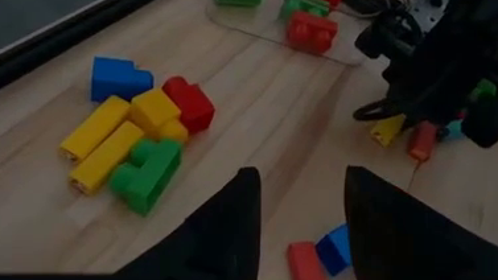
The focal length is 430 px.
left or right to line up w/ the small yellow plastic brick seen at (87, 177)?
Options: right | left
left
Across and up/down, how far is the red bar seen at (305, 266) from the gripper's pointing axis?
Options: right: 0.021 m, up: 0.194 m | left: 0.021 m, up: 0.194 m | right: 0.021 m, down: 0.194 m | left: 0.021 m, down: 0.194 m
right: 0.021 m, down: 0.194 m
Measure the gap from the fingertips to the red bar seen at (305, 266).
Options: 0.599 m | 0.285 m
0.285 m
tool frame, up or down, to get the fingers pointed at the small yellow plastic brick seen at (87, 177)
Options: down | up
down
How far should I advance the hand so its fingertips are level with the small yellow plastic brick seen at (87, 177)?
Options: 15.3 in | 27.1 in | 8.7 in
8.7 in
